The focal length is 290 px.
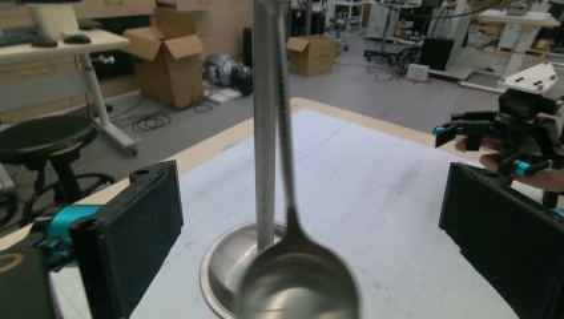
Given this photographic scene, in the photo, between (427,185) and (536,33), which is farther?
(536,33)

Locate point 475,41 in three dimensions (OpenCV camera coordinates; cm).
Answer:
(260.7, -159.1, 386.0)

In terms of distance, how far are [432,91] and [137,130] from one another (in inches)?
112.58

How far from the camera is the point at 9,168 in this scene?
4.987 ft

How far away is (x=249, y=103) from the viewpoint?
8.111 ft

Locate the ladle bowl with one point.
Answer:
[299, 282]

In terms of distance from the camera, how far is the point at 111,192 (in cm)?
46.4

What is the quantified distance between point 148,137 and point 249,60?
63.99 inches

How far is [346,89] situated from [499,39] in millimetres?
2385

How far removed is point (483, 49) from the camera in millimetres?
3681

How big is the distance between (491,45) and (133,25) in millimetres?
4216

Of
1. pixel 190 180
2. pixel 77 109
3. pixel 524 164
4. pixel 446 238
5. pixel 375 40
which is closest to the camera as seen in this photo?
pixel 524 164

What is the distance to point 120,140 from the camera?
1.750 m

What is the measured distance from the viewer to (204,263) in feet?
1.101

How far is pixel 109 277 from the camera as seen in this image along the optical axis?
0.183 feet

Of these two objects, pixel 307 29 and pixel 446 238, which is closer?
pixel 446 238

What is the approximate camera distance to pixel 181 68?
215.4cm

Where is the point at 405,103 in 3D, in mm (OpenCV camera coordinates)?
(1159, -536, 2718)
